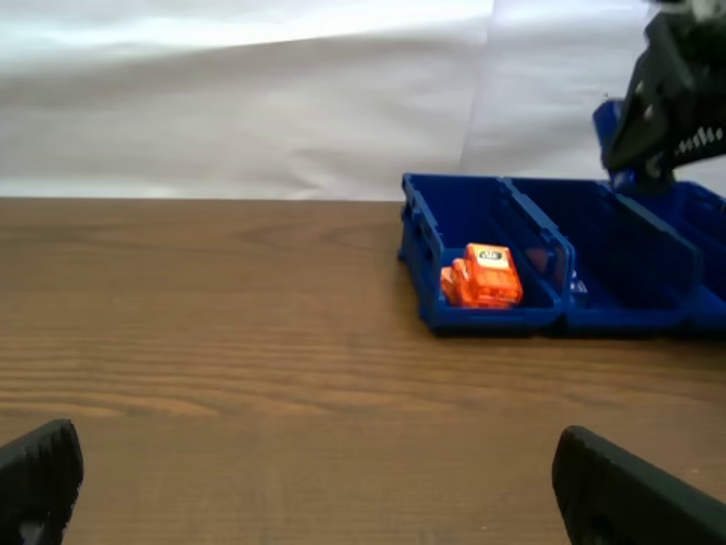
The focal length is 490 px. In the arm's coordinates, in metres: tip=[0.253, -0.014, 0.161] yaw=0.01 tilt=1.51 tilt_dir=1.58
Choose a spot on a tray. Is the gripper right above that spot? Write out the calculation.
Tray: at (498, 309)
Spot straight below the gripper: below the image
Gap right in the image ≈ 0.135 m
Gap up in the image ≈ 0.251 m
Image right, in the arm's axes = (cos(yaw), sin(yaw)) = (cos(0.01), sin(0.01)) = (1.000, 0.010)
Image up, in the arm's axes = (-sin(yaw), cos(yaw)) = (-0.010, 1.000)
Move = gap right × image right + gap up × image up = 0.135 × (1.000, 0.010) + 0.251 × (-0.010, 1.000) = (0.132, 0.252) m
New position = tip + move = (0.253, -0.014) + (0.132, 0.252) = (0.385, 0.238) m
Distance to move = √(0.132² + 0.252²) = 0.284 m
Lined up (within 0.02 m)? 0.284 ≥ 0.02, so no
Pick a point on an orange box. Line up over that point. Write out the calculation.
Orange box: at (486, 279)
Spot straight below the gripper: below the image
Gap right in the image ≈ 0.130 m
Gap up in the image ≈ 0.278 m
Image right, in the arm's axes = (cos(yaw), sin(yaw)) = (cos(0.01), sin(0.01)) = (1.000, 0.010)
Image up, in the arm's axes = (-sin(yaw), cos(yaw)) = (-0.010, 1.000)
Move = gap right × image right + gap up × image up = 0.130 × (1.000, 0.010) + 0.278 × (-0.010, 1.000) = (0.127, 0.279) m
New position = tip + move = (0.253, -0.014) + (0.127, 0.279) = (0.380, 0.265) m
Distance to move = √(0.127² + 0.279²) = 0.307 m
Lined up before moving (within 0.02 m)? 0.307 ≥ 0.02, so no
